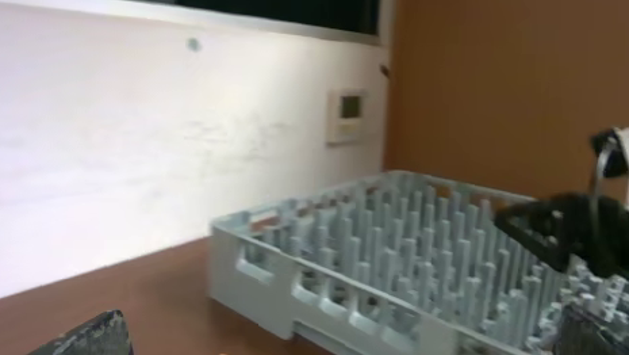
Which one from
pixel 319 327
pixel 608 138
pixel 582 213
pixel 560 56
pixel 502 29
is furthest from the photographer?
pixel 502 29

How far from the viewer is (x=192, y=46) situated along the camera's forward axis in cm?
72.3

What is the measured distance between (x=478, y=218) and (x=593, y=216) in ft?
1.507

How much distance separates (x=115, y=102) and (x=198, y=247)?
263 millimetres

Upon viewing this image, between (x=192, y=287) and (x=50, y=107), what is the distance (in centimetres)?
29.8

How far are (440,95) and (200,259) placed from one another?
0.695 metres

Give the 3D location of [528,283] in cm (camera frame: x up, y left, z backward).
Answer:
(-14.6, -29.4, -58.2)

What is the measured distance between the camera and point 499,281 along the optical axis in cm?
63.4

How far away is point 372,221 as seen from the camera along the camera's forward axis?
0.803 m

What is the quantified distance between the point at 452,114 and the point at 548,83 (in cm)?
23.2

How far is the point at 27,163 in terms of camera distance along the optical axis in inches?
22.66

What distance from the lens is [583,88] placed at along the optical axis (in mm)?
845

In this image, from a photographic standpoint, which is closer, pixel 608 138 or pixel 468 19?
pixel 608 138

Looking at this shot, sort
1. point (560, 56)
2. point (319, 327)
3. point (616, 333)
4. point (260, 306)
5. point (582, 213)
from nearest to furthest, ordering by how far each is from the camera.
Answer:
point (616, 333) → point (582, 213) → point (319, 327) → point (260, 306) → point (560, 56)

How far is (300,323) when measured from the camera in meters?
0.501

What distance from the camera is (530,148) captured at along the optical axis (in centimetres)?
93.5

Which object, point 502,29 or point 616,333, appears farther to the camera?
point 502,29

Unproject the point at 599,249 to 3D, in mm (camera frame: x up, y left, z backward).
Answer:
(-58, -228, -333)

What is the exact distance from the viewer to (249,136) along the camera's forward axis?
0.848 meters

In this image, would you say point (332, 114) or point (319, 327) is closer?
point (319, 327)

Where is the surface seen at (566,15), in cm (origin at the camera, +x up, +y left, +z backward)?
(32.7, -50.9, -84.8)

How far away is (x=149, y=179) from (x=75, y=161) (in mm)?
113

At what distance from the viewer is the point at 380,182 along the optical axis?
35.60 inches
